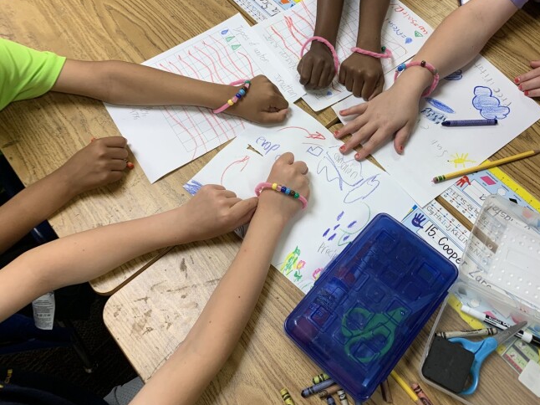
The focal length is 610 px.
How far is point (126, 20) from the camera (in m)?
0.96
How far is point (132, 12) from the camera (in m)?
0.97
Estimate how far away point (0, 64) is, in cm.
83.6
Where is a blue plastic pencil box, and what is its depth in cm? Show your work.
Location: (370, 305)
Endpoints: (322, 369), (420, 238)
Size in the image = √((420 − 322)² + (369 − 238)²) = 164 px
True size ≈ 19.4 cm
Distance from the camera = focal length × true size / size in the image = 610 × 19.4 / 164 = 72.2 cm
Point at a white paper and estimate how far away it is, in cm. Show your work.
Location: (328, 187)
Endpoints: (226, 146), (426, 215)
Size in the image = √((426 − 226)² + (215 − 146)²) = 212 px
True size ≈ 28.9 cm
Distance from the camera = focal length × true size / size in the image = 610 × 28.9 / 212 = 83.2 cm
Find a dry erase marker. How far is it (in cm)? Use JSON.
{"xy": [519, 334], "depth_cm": 72.9}
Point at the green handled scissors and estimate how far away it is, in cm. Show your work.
Location: (370, 331)
Endpoints: (344, 346), (410, 310)
Size in the image = √((410 − 344)² + (346 − 310)²) = 75 px
True size ≈ 8.8 cm
Distance from the camera = focal length × true size / size in the image = 610 × 8.8 / 75 = 71.6 cm
